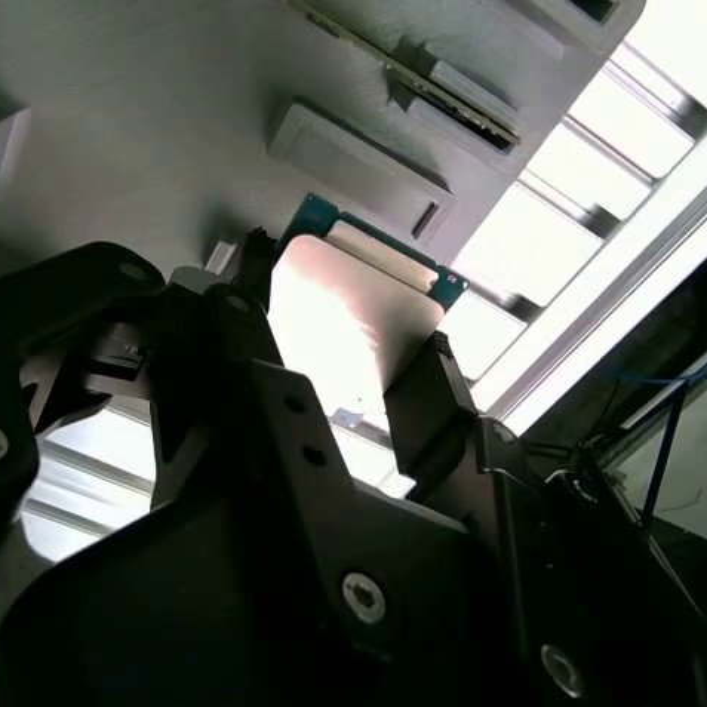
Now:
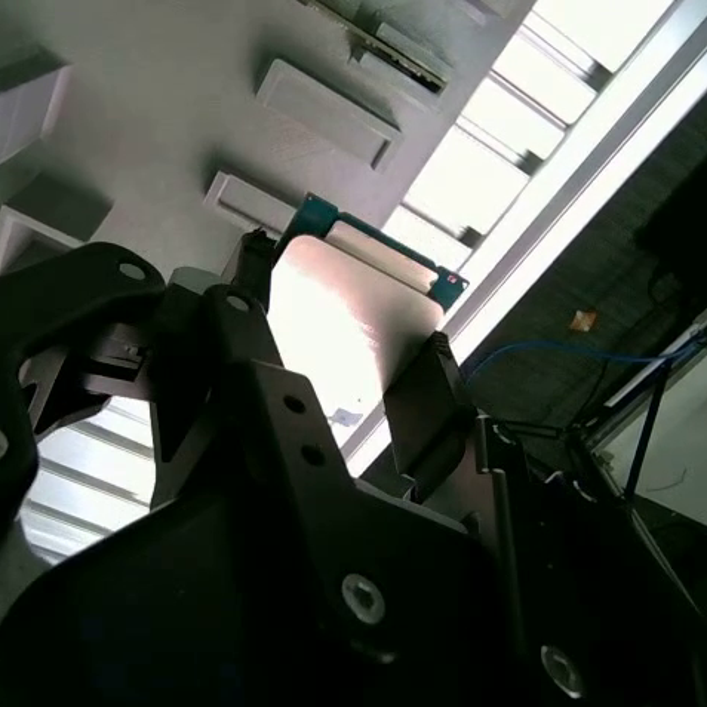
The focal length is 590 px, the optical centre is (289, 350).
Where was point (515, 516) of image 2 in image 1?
on the gripper
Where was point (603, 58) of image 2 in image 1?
[706, 99]
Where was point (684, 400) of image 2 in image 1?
[700, 420]
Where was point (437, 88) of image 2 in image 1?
[506, 143]
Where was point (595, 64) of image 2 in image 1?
[695, 106]
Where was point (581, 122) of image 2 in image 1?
[672, 176]
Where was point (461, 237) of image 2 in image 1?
[511, 307]
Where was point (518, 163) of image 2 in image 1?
[586, 222]
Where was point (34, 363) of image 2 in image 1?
on the gripper
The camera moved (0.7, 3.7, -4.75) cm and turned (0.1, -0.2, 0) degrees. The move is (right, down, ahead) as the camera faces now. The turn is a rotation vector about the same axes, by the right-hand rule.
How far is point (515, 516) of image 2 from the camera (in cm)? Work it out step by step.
In image 1: it moves with the camera, so can't triangulate
Depth ~ 9.3 cm
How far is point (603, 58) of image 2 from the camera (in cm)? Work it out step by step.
In image 1: (706, 99)
Lens distortion: small
With the camera's turn undone = (706, 99) rotated by (-0.1, 0.2, 0) degrees = (709, 100)
Disparity in x = 709 - 603 = 106 px
Pixels from centre = 709 - 289 = 420 px
Depth = (focal length * move right - pixels from centre * move ahead) / disparity = (590 * 0.7 - 420 * (-4.75)) / 106 = (413 - (-1995)) / 106 = 2408 / 106 = 22.7 cm
